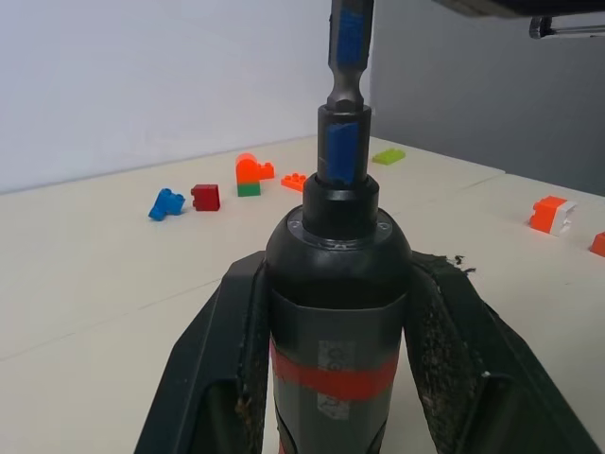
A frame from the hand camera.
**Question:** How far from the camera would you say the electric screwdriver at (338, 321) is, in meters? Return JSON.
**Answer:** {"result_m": 0.078}

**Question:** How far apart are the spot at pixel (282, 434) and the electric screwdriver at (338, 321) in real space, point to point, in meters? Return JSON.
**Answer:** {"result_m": 0.047}

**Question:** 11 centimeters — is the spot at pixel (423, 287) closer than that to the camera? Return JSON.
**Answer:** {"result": true}

